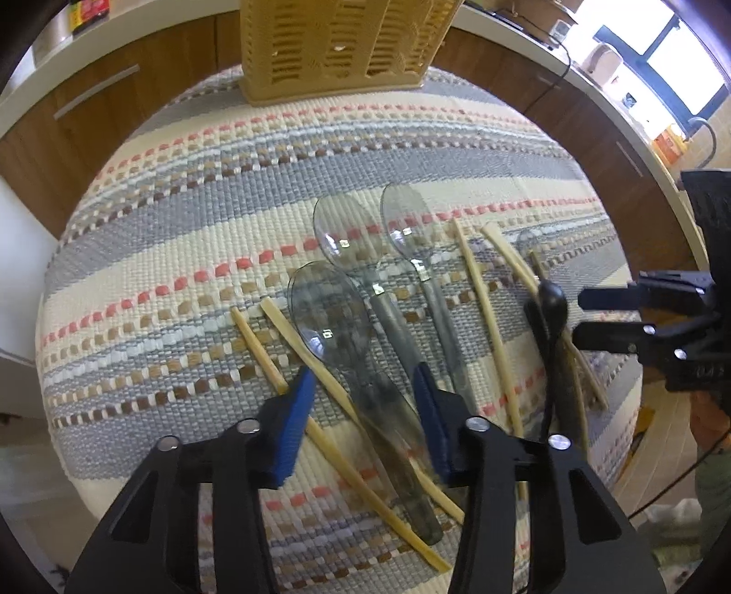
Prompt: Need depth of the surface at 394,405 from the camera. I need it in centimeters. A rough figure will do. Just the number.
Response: 9

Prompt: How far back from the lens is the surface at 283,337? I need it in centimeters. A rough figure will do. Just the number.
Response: 9

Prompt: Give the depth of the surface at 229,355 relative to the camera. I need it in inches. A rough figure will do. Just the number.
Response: 3

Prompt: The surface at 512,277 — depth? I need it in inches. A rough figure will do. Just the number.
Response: 5

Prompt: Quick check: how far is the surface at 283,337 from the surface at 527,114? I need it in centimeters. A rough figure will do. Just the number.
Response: 86

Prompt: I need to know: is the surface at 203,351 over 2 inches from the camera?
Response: yep

